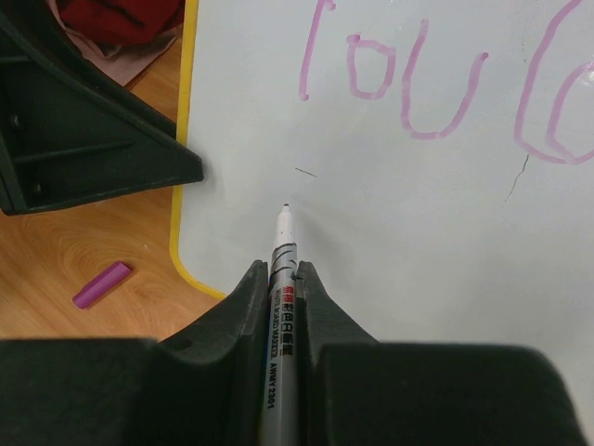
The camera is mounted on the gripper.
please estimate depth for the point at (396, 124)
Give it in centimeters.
Around 16.6 centimeters
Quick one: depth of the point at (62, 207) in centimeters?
Around 18.0 centimeters
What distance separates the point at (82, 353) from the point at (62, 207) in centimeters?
Around 17.1 centimeters
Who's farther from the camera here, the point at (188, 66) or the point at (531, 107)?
The point at (188, 66)
